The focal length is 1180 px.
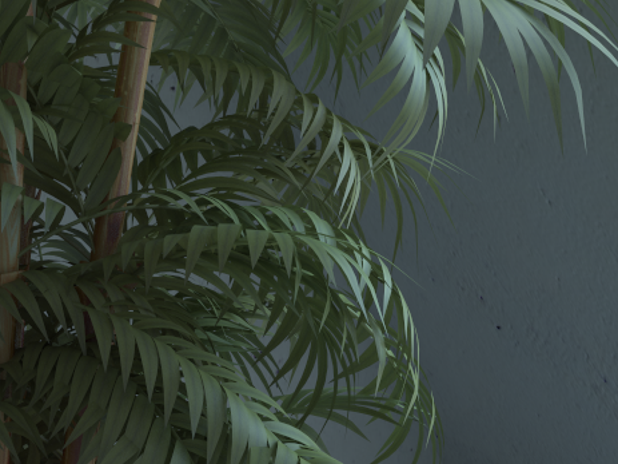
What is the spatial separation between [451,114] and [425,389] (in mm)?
996

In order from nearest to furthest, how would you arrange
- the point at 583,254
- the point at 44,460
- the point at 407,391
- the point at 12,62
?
the point at 12,62 < the point at 44,460 < the point at 407,391 < the point at 583,254

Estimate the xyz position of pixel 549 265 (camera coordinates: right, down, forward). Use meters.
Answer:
(0.42, 0.06, 2.08)

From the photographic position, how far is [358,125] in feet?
7.31

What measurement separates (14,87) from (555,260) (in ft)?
4.35

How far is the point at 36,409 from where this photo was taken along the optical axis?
0.89m

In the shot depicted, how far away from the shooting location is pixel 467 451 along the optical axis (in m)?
2.69

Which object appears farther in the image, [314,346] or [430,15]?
[314,346]

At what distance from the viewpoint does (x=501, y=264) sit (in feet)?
7.13

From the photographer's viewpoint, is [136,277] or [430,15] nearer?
[430,15]

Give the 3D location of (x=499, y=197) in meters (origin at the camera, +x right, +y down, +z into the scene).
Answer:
(0.33, -0.06, 2.06)

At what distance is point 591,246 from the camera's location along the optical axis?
77.3 inches

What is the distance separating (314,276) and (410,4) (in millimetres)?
285

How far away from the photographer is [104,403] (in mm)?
850

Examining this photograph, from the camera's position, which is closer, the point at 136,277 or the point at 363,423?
the point at 136,277

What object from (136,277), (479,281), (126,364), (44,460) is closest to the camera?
(126,364)

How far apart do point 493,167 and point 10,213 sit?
4.18ft

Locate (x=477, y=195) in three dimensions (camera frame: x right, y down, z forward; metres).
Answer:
(0.30, -0.06, 2.10)

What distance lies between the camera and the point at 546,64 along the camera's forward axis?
2.05 feet

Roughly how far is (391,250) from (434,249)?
14 centimetres

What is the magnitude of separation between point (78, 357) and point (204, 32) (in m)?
0.45

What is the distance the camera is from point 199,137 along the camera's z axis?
111 cm

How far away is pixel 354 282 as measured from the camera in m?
0.81
